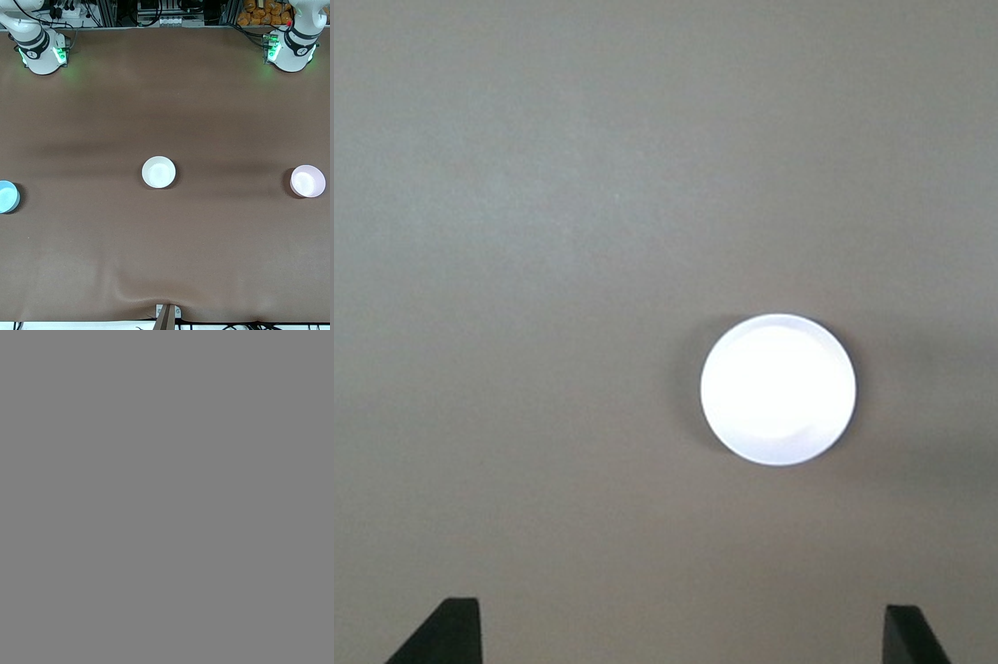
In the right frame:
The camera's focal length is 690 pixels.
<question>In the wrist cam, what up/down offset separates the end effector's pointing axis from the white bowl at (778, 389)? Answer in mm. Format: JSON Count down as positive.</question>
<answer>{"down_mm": -23}</answer>
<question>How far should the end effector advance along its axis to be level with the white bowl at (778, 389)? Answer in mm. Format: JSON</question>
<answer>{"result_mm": 411}</answer>
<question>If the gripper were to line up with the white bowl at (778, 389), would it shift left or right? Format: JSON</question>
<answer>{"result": "right"}</answer>
